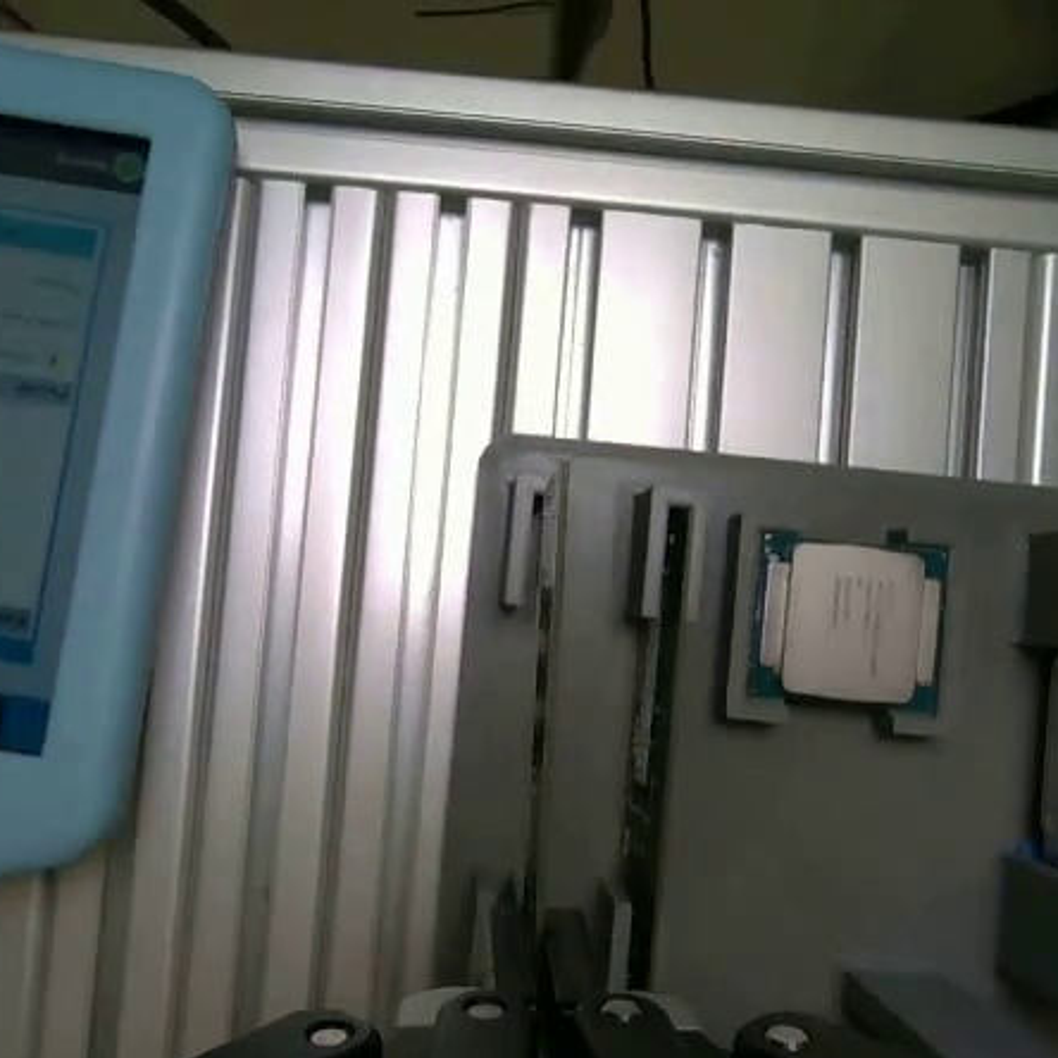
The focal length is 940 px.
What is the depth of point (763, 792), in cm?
26.7
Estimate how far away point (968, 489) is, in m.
0.273
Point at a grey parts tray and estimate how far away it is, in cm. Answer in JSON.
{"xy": [789, 851], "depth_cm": 26.7}
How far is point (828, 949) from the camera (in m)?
0.265
